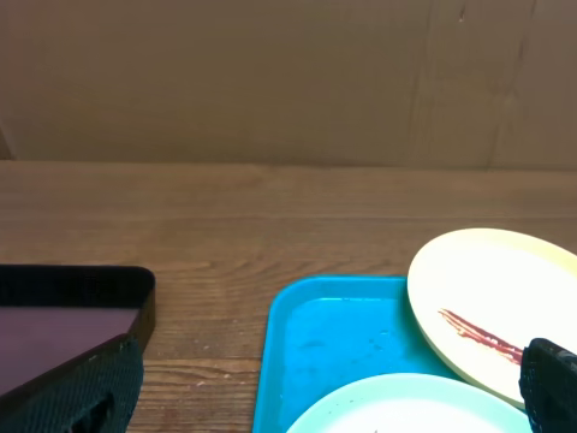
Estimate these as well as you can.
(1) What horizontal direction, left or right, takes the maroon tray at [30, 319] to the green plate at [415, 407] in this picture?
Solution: right
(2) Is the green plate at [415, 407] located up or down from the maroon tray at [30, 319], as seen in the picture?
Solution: down
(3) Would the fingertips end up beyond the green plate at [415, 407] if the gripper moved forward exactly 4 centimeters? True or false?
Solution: False
